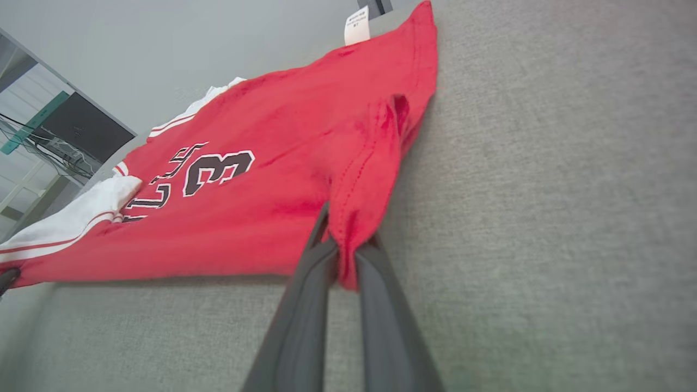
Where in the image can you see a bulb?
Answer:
There isn't a bulb in this view.
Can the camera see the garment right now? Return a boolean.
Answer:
True
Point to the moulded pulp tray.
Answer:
I can't answer that: there isn't a moulded pulp tray in the photo.
